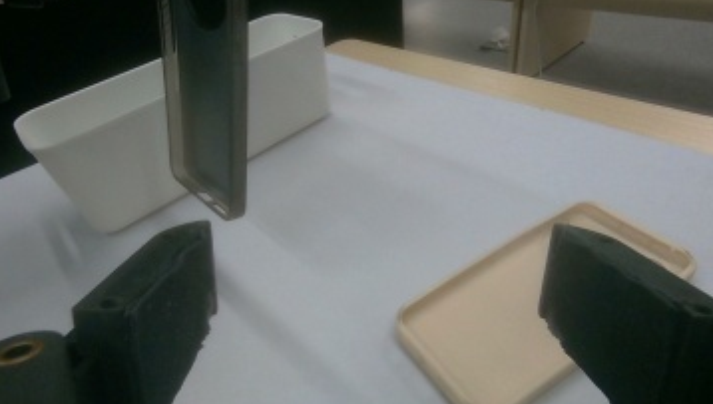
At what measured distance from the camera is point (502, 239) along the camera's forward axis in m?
0.303

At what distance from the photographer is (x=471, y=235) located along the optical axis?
1.013 ft

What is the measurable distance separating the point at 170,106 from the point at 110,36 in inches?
25.93

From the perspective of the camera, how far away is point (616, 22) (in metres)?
2.259

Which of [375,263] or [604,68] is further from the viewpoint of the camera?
[604,68]

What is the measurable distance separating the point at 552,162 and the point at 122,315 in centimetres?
36.0

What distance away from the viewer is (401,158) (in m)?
0.396

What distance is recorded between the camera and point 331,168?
39.8 centimetres

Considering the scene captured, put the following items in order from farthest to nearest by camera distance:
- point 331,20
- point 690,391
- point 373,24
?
point 373,24 > point 331,20 > point 690,391

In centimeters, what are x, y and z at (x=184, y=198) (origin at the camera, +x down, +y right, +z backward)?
(-0.4, -15.8, -39.1)

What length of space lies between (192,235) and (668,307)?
8.2cm

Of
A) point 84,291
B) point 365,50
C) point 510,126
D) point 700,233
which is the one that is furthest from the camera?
point 365,50

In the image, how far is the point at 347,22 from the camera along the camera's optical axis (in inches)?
54.68

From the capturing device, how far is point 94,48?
783 mm

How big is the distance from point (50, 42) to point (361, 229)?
0.732 meters

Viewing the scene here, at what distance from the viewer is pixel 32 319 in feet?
0.991

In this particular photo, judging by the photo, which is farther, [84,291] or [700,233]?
[84,291]

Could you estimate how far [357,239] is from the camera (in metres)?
0.322

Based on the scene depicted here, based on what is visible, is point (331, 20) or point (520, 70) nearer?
point (331, 20)

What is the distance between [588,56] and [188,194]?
213.9 cm

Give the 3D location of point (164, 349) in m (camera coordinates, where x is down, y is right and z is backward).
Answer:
(0.025, -0.032, -0.070)

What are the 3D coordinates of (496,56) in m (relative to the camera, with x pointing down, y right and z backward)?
(-0.705, 0.681, -2.148)

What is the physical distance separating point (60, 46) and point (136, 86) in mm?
487
